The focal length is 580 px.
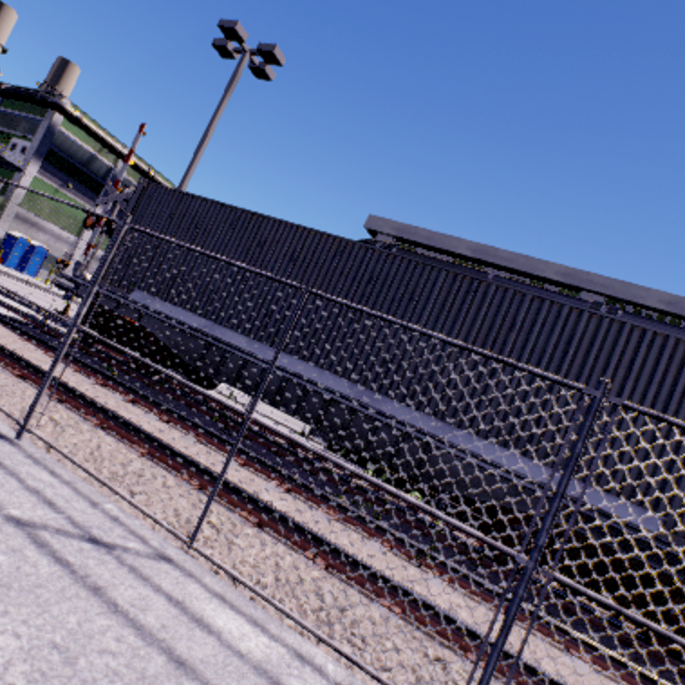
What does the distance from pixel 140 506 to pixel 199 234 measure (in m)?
8.46

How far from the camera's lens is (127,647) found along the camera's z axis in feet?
9.32

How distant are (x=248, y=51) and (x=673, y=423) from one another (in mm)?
17050

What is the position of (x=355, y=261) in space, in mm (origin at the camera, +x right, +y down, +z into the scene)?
(186, -1497, 10448)

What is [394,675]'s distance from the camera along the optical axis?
12.6 feet

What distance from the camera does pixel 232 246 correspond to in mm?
11477

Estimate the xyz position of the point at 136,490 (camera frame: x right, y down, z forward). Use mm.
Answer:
(-1797, 1268, 4916)

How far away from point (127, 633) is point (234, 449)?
1470 mm

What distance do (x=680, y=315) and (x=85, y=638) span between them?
25965mm

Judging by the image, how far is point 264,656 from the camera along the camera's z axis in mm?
3434

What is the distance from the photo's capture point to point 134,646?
2886 mm

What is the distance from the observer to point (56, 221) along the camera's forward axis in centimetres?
4989

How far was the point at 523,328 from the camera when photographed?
9163 mm

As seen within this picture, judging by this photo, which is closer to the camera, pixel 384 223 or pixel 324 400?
pixel 324 400

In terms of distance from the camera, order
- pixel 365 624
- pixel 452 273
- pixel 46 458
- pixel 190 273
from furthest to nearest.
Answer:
pixel 190 273 > pixel 452 273 > pixel 46 458 > pixel 365 624

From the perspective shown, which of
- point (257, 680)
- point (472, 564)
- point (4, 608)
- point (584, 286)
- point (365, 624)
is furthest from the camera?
point (584, 286)

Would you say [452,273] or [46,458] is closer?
[46,458]

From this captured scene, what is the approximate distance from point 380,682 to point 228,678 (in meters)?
0.97

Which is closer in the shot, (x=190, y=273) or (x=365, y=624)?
(x=365, y=624)

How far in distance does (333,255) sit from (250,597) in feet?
24.4

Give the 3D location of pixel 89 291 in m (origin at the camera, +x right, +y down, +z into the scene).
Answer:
(-2.33, -0.47, 5.09)

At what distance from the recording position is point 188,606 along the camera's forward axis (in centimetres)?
358

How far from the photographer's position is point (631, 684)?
5.92 m
